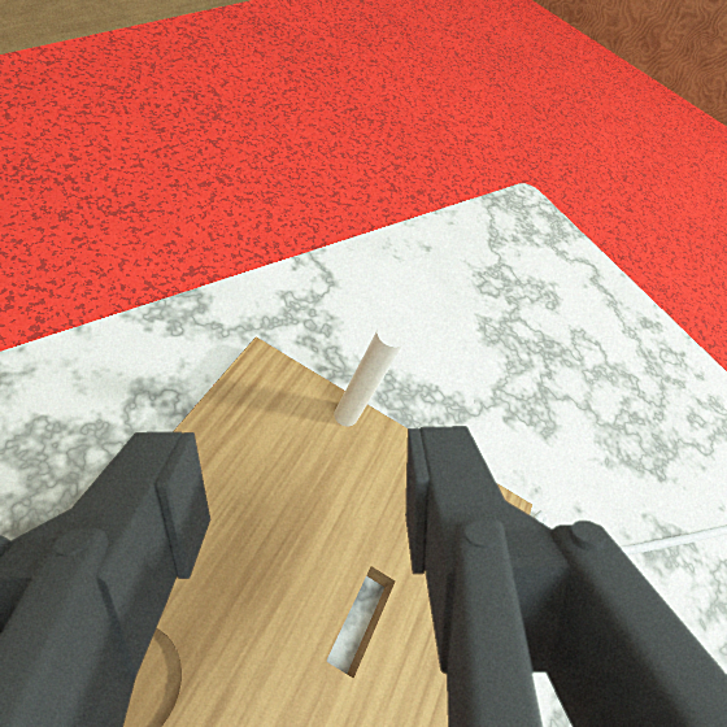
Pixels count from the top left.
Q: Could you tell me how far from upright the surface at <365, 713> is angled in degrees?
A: 90 degrees
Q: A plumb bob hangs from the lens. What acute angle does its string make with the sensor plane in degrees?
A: 53 degrees
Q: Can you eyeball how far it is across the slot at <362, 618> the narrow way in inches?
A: 0.5 inches
